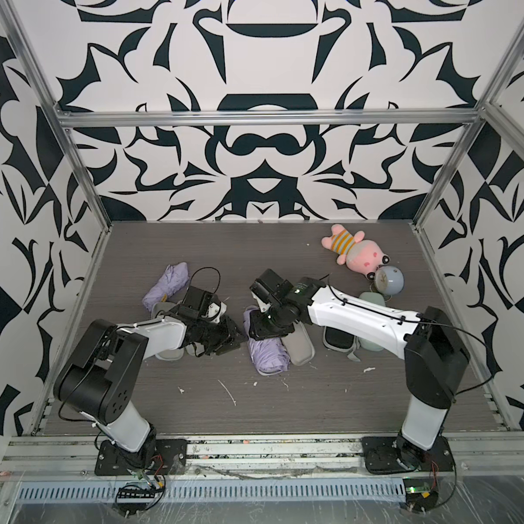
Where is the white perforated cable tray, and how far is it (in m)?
(312, 491), 0.714 m
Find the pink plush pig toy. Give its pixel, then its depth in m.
(363, 256), 1.049 m
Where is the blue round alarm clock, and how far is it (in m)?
(389, 280), 0.974 m
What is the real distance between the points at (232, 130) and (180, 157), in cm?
19.2
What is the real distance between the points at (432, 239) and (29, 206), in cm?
129.2
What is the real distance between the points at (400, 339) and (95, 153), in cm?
100.3
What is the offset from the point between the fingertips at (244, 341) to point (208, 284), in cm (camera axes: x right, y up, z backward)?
-9.3, 16.0, 4.9
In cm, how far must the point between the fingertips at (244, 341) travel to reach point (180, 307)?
22.9
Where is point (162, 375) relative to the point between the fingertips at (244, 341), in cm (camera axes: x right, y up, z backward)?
-21.9, -8.5, 1.8
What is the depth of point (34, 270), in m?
0.875
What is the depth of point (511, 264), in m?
0.848
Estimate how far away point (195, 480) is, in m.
0.723
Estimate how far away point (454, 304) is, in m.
1.069
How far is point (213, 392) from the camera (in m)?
0.851
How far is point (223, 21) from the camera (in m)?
0.778
